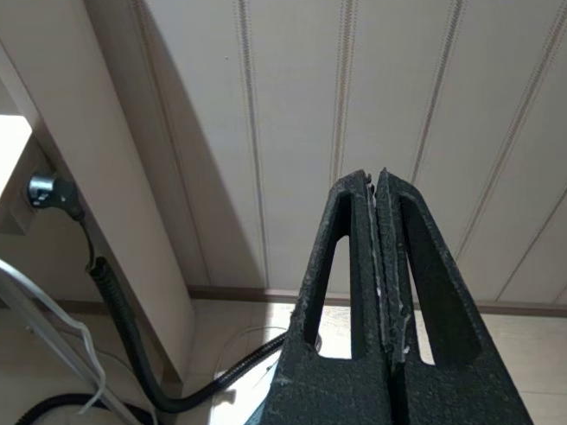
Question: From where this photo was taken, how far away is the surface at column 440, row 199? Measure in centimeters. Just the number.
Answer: 90.3

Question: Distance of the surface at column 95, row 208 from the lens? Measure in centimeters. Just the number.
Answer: 65.7

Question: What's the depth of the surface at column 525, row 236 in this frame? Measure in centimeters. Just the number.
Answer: 94.8

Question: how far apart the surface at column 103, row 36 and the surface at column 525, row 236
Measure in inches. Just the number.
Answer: 29.2

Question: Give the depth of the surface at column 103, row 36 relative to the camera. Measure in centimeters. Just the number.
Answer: 70.4

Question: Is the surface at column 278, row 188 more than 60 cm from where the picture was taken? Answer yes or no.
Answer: yes

